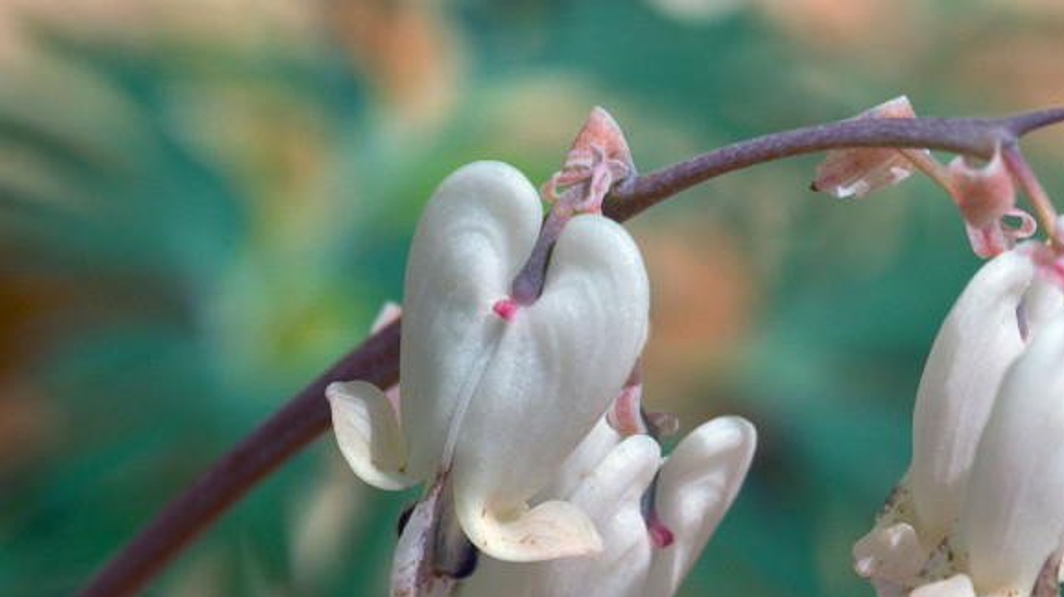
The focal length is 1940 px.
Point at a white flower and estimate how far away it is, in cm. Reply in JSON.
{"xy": [1005, 467], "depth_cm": 7.2}
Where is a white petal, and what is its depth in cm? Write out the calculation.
Position in the image: (550, 393)
Edges: (491, 555), (613, 223)
Span in the image = √((613 - 491)² + (555 - 223)²) = 354 px
Real span ≈ 1.3 cm
Depth = focal length · real span / span in the image = 1940 · 1.3 / 354 = 7.1 cm
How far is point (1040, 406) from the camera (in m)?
0.072
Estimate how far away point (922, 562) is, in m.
0.078
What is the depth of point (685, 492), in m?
0.082
